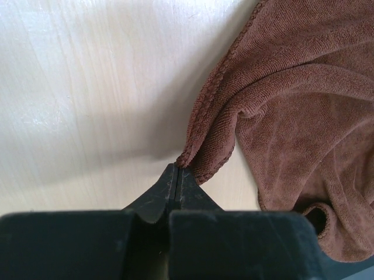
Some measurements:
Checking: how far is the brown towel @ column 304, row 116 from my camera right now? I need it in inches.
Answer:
7.1 inches
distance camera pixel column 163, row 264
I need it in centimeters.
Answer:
6.7 centimeters
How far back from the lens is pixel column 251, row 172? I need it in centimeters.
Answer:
20.1 centimeters
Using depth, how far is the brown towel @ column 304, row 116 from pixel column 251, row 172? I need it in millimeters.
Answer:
62 millimeters
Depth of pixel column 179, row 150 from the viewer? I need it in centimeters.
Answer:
17.4 centimeters
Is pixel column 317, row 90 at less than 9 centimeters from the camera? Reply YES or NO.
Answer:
NO
